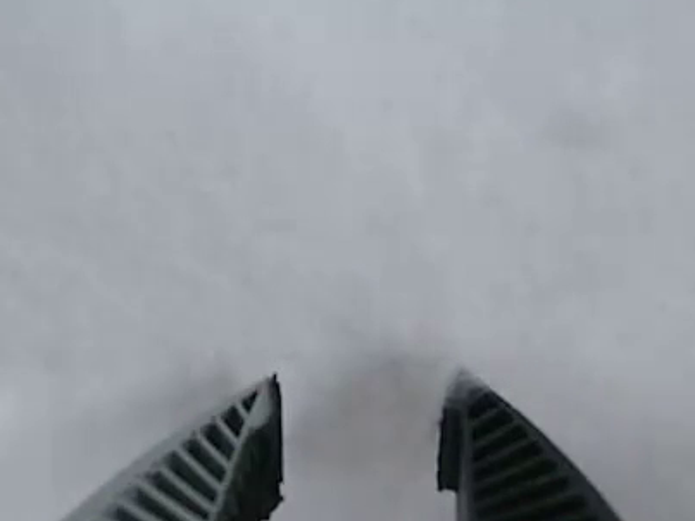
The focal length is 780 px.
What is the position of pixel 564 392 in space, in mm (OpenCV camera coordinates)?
(33, 20, 123)

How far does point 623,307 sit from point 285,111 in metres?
0.058

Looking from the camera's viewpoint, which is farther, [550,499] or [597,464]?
[597,464]

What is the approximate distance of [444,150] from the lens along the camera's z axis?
0.113m

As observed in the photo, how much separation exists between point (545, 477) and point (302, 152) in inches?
2.11

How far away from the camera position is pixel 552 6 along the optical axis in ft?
0.358

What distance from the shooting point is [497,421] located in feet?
0.344

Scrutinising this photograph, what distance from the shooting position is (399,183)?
11.4 cm

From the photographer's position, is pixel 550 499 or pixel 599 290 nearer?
pixel 550 499

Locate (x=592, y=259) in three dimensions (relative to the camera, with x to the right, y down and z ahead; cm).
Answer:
(3.6, 0.0, 11.8)

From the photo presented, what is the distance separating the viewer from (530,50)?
110 millimetres

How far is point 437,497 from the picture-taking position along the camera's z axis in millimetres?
126

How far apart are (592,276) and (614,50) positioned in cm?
3.2

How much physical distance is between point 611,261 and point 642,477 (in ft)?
0.116

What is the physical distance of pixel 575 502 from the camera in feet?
0.293

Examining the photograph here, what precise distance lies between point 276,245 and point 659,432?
6.6 cm

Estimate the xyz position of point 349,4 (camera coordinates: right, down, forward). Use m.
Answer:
(0.000, -0.035, 0.108)

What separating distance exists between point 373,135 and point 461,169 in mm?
14

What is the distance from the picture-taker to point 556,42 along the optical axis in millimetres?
110

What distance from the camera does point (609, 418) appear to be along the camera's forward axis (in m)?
0.124
